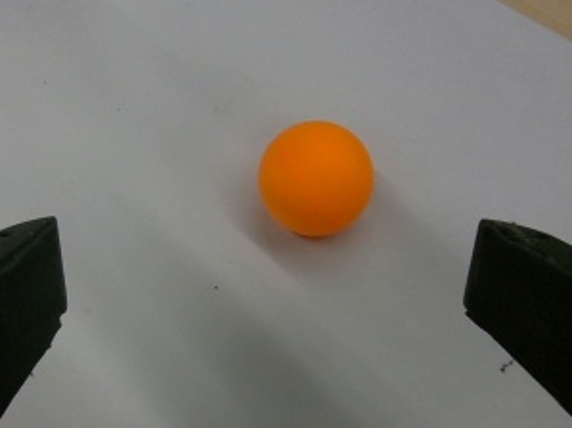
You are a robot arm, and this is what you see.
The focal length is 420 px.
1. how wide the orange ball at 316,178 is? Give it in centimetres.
approximately 3.8 centimetres
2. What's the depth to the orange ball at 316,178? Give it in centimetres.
approximately 13.0 centimetres
